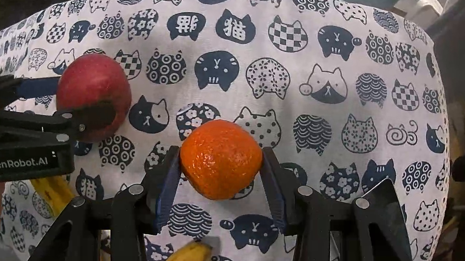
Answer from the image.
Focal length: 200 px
1. how wide is the orange, more than 8.1 centimeters?
No
2. Between the cat-print cloth near (294, 93) and the orange near (221, 158), how far is it? (Unit: cm) Use a full sentence.
A string stretched from the orange to the cat-print cloth would measure 10.2 centimeters.
